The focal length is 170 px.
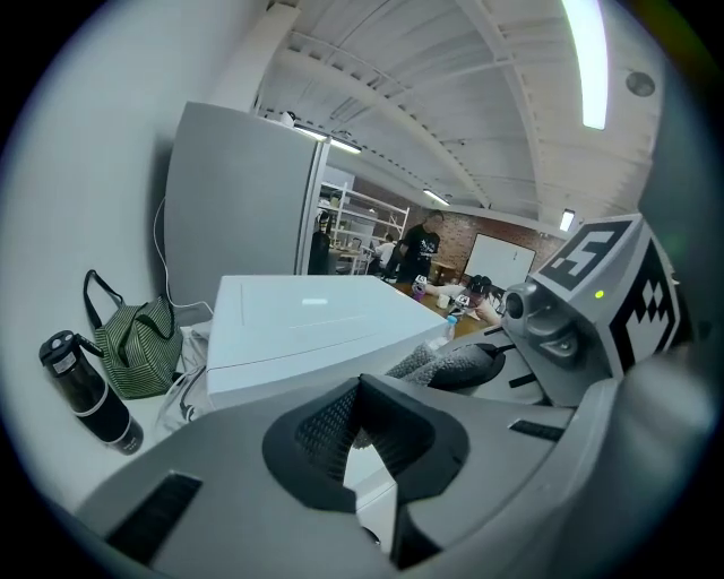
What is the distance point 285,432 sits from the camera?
4.6 centimetres

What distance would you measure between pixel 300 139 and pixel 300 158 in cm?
7.3

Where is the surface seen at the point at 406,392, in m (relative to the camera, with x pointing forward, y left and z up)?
(0.075, -0.022, -0.054)

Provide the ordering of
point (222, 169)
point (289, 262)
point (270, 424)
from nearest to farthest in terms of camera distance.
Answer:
point (270, 424)
point (222, 169)
point (289, 262)

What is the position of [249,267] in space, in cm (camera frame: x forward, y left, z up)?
(58.4, 43.4, 6.5)

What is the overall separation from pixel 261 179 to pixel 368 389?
26.60 inches

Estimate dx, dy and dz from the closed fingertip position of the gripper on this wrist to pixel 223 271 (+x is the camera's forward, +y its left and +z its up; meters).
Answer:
(0.413, 0.518, 0.099)

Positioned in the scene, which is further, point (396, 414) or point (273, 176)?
point (273, 176)

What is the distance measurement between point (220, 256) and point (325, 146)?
1.828 feet

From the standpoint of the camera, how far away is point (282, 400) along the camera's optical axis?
0.066 meters

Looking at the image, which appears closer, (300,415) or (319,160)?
(300,415)

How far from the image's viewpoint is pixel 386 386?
8.3 cm

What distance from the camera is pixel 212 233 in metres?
0.454

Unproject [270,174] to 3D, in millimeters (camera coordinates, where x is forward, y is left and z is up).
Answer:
(493, 320, 383)

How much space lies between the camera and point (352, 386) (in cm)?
8.7

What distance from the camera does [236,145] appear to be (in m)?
0.377

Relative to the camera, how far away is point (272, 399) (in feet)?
0.216

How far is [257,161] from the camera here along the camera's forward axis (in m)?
0.443

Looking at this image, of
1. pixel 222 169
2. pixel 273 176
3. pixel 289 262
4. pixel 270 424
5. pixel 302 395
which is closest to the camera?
pixel 270 424

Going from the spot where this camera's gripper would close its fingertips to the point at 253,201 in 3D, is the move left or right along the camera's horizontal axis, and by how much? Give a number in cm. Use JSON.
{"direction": "left", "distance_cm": 38.7}

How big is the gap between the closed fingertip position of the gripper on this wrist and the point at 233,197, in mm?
654

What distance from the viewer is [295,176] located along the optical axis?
550 millimetres

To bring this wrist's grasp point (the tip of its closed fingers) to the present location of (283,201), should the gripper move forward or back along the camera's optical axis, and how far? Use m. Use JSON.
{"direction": "forward", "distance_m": 0.457}

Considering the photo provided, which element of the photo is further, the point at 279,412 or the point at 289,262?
the point at 289,262

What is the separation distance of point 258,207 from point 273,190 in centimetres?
8.0

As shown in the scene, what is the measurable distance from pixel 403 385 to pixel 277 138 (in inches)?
28.78

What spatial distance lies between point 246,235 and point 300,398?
0.648m
